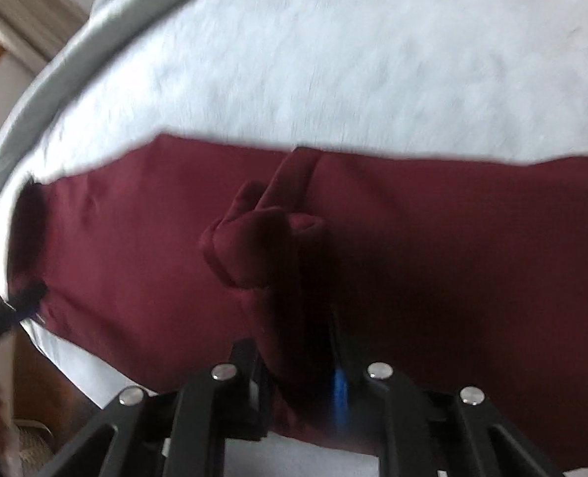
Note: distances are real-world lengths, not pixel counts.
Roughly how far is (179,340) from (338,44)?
12.02 inches

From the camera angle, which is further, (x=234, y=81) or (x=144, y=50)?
(x=144, y=50)

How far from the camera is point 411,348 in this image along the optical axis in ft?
0.434

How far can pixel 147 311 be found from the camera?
0.185 meters

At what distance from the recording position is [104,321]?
196 mm

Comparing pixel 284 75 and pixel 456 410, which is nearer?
pixel 456 410

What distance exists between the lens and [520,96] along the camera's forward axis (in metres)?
0.164

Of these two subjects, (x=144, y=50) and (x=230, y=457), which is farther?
(x=144, y=50)

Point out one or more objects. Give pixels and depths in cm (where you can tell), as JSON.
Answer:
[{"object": "pants", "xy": [471, 288], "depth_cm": 13.0}, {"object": "bunched leg cuffs", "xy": [259, 243]}]

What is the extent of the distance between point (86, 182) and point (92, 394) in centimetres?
23.2

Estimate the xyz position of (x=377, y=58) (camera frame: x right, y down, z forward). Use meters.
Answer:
(0.077, -0.167, 0.235)

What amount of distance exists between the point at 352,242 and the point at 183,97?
0.965 feet

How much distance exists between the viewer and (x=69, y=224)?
0.897 feet

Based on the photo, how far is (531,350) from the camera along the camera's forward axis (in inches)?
4.25

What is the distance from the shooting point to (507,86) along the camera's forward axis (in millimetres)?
172

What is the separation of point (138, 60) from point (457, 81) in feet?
1.799

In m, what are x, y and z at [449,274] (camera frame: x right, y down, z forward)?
(0.078, 0.018, 0.136)

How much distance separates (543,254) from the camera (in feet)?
0.399
